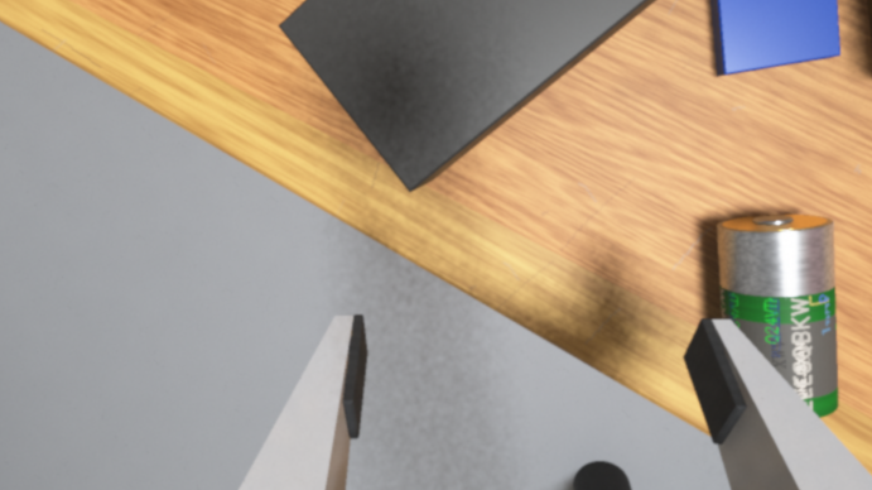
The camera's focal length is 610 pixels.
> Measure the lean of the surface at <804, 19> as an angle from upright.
around 90 degrees
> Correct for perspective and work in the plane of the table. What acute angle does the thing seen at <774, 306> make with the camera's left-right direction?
around 83 degrees
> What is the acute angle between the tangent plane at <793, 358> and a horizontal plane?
around 6 degrees
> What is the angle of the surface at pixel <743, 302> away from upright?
around 38 degrees
